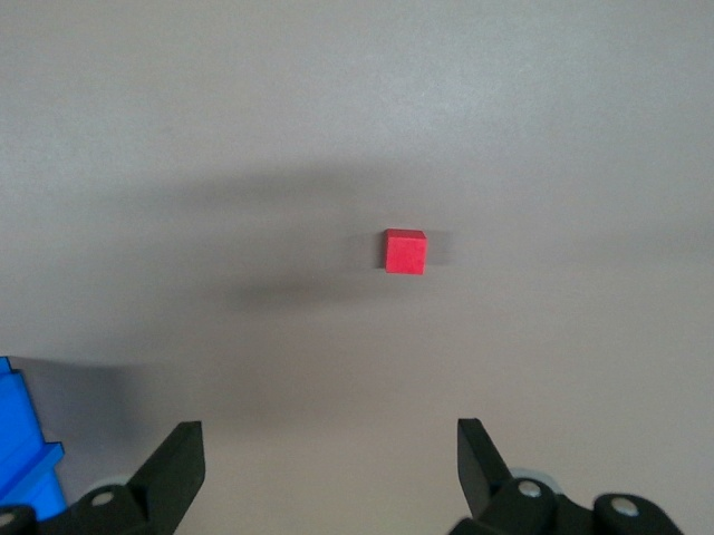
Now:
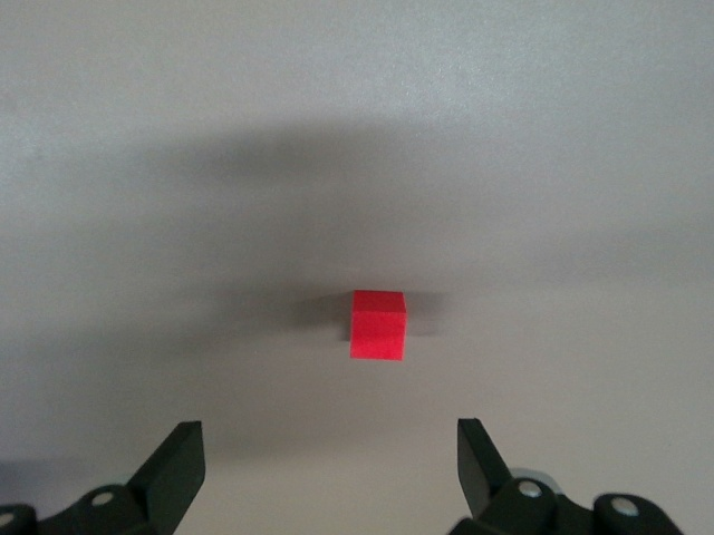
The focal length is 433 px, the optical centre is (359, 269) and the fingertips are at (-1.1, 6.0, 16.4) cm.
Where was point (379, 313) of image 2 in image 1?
[405, 238]
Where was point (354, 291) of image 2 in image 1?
[386, 229]
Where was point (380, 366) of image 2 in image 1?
[407, 279]
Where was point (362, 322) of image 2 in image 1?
[393, 246]
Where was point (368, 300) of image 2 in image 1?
[397, 232]
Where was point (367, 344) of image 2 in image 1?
[397, 262]
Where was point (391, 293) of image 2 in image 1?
[414, 230]
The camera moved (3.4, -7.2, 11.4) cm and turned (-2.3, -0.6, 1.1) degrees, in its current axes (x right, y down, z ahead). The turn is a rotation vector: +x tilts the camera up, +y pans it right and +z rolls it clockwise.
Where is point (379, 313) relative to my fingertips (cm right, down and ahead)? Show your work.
Match in image 1: (405, 238)
Lens distortion: small
Without the rotation = (405, 238) rotated by (2.3, 0.6, -1.1) degrees = (409, 219)
Shift in y = 219 - 313 = -94 px
Pixels from centre = 219 - 269 = -50 px
Depth = (focal length · move down - pixels from centre · move ahead) / shift = (433 · (-7.2) - (-50) · 11.4) / (-94) = (-3117.6 - (-570)) / (-94) = -2547.6 / (-94) = 27.1 cm
Right of the camera = (x - centre x) · depth / focal length = (379 - 359) · 27.1 / 433 = 1.3 cm
Down from the camera = (y - centre y) · depth / focal length = (313 - 269) · 27.1 / 433 = 2.8 cm
From the fingertips = (right, down, depth) - fingertips = (1.3, 2.8, 27.1) - (-1.1, 6.0, 16.4) = (2.4, -3.2, 10.7) cm
Is that point where the fingertips would close? no
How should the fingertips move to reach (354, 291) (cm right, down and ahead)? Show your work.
Match in image 1: (386, 229)
Lens distortion: small
Without the rotation = (386, 229) rotated by (2.3, 0.6, -1.1) degrees = (390, 211)
Shift in y = 211 - 291 = -80 px
Pixels from centre = 211 - 269 = -58 px
Depth = (focal length · move down - pixels from centre · move ahead) / shift = (433 · (-7.2) - (-58) · 11.4) / (-80) = (-3117.6 - (-661.2)) / (-80) = -2456.4 / (-80) = 30.7 cm
Right of the camera = (x - centre x) · depth / focal length = (354 - 359) · 30.7 / 433 = -0.4 cm
Down from the camera = (y - centre y) · depth / focal length = (291 - 269) · 30.7 / 433 = 1.6 cm
From the fingertips = (right, down, depth) - fingertips = (-0.4, 1.6, 30.7) - (-1.1, 6.0, 16.4) = (0.7, -4.4, 14.3) cm
Is that point where the fingertips would close? no
